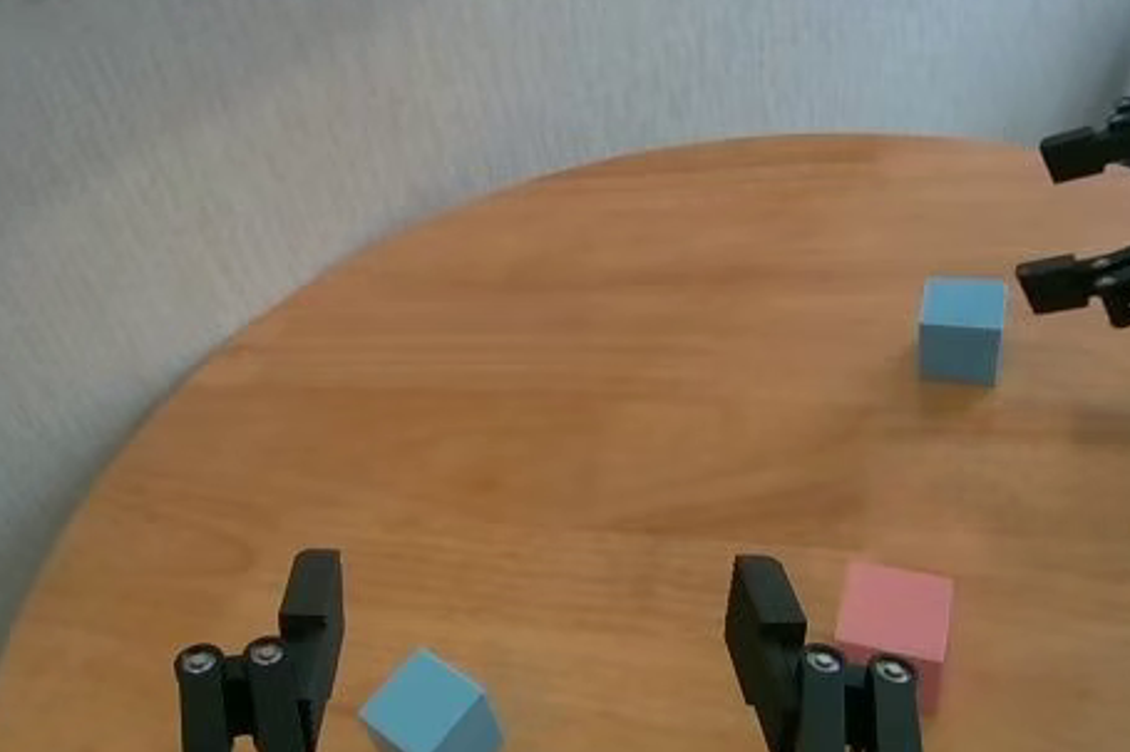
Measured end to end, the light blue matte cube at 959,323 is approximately four centimetres.
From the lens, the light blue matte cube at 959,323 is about thirty-eight centimetres away.
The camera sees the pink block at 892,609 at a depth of twenty-nine centimetres.
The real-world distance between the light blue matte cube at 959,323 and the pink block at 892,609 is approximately fourteen centimetres.
